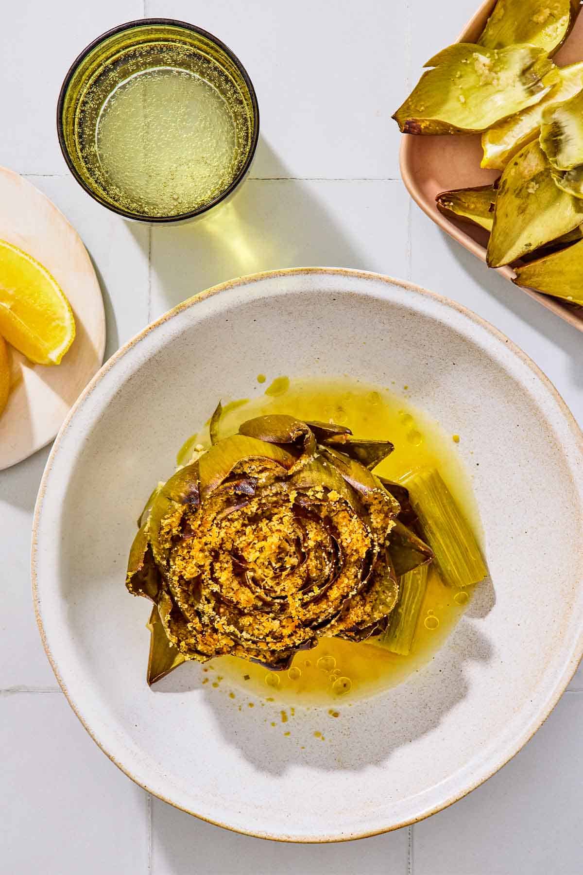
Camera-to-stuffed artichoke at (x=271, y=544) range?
Roughly 40.8 cm from the viewpoint.
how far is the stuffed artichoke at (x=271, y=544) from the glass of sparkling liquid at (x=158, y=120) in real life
Somewhere around 17.8 cm.
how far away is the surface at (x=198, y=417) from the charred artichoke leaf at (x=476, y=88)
approx 17.2 cm
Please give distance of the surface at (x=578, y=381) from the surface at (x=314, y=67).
17.5 cm
